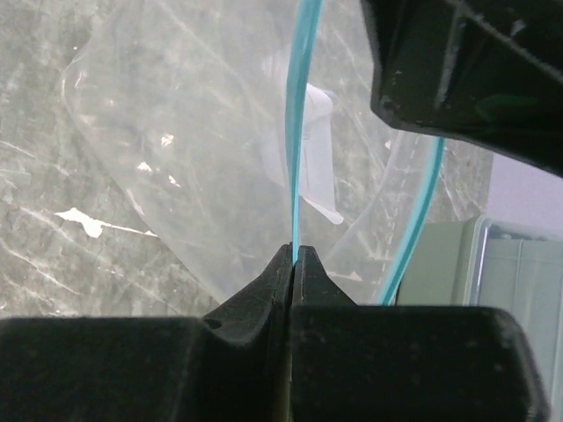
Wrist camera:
Of the spot at 448,33 and the spot at 328,140, the camera is farther from the spot at 328,140.
Relative to the camera, the spot at 463,137 sits at a depth of 10.1 cm.
The spot at 500,96 and the spot at 105,250 differ in depth, and the closer of them is the spot at 500,96.
